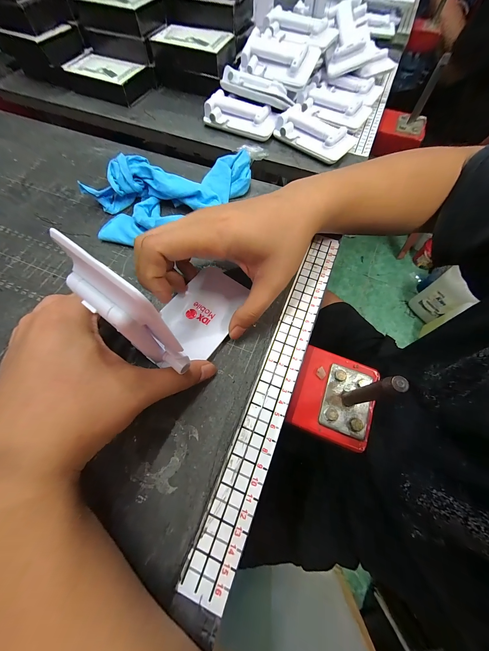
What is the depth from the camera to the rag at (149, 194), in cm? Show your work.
Edges: (99, 232), (251, 163)
True span across the view ≈ 20.3 cm
Apparent span = √((251 - 99)² + (232 - 163)²) = 167 px
Focal length ≈ 220 px
Depth = focal length · true span / apparent span = 220 · 20.3 / 167 = 26.7 cm
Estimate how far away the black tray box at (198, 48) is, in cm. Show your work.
Edges: (149, 39), (235, 56)
True span across the view ≈ 14.1 cm
Apparent span = √((235 - 149)² + (56 - 39)²) = 88 px
Depth = focal length · true span / apparent span = 220 · 14.1 / 88 = 35.2 cm
